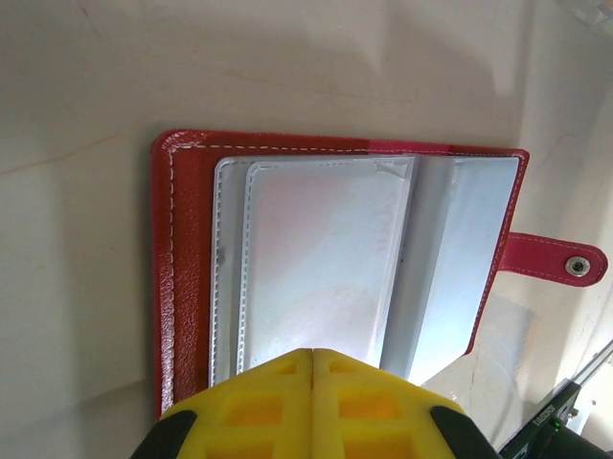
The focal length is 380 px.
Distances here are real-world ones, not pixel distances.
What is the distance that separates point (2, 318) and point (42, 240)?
16mm

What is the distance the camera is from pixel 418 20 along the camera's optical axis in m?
0.107

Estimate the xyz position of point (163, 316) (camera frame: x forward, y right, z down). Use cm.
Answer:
(8.2, -3.1, 1.9)

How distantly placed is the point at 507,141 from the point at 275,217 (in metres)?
0.123

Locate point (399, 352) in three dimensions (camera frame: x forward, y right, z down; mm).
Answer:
(142, 35, 47)

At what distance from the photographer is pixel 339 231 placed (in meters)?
0.104

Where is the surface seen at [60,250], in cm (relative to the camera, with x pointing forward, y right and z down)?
(7.0, -4.6, 0.4)

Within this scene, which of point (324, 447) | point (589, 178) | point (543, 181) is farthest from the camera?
point (589, 178)

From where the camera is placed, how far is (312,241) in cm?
9.9

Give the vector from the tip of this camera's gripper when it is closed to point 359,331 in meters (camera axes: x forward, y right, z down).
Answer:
(0.031, 0.016, -0.001)

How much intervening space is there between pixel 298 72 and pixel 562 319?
1.101 feet

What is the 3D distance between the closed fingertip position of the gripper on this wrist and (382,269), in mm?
43

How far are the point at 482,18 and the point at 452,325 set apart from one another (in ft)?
0.381

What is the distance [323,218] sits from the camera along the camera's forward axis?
99 millimetres

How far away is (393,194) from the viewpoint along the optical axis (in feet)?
0.373

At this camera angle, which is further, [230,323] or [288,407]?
[230,323]

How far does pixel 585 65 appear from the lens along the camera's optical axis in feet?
0.611

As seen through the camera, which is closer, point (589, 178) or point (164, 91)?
point (164, 91)

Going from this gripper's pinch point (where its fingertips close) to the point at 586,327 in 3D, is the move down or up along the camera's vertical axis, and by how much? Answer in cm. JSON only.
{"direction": "down", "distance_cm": 6.8}

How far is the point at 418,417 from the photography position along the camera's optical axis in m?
0.062

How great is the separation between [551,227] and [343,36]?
19.8 centimetres

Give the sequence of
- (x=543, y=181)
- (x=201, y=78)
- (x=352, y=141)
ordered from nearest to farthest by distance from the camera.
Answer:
1. (x=201, y=78)
2. (x=352, y=141)
3. (x=543, y=181)

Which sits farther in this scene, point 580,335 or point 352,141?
point 580,335

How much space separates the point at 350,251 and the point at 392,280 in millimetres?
27

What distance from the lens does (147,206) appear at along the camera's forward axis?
0.253ft

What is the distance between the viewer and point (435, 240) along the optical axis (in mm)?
128

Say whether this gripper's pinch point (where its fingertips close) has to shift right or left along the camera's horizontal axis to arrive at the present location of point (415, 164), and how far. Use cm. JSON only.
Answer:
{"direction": "right", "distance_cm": 3.2}
